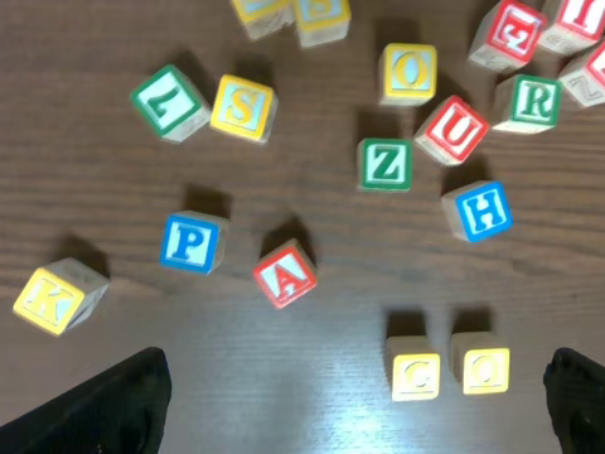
The yellow block located at (51, 298) is placed, relative to the yellow cube located at (246, 102), to the left in this shot.
Sliding the yellow block located at (51, 298) over to the yellow cube located at (246, 102) would move it in the image in this vertical direction: up.
